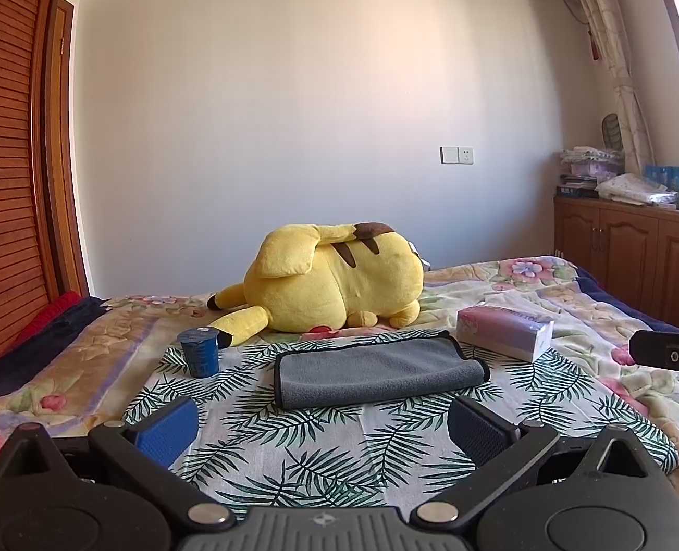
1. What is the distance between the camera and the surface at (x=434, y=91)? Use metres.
I'd estimate 1.7 m.
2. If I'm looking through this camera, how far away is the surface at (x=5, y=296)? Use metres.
The depth is 0.6 m.
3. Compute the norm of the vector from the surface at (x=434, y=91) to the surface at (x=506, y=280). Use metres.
approx 1.1 m
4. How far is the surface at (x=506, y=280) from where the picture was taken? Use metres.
The depth is 1.0 m.
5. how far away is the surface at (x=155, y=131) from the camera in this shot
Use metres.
I'd estimate 1.6 m.
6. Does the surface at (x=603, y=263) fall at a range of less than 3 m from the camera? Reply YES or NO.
YES
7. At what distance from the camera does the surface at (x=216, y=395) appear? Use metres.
0.5 m from the camera.
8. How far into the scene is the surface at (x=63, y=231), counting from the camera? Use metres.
Approximately 1.5 m.
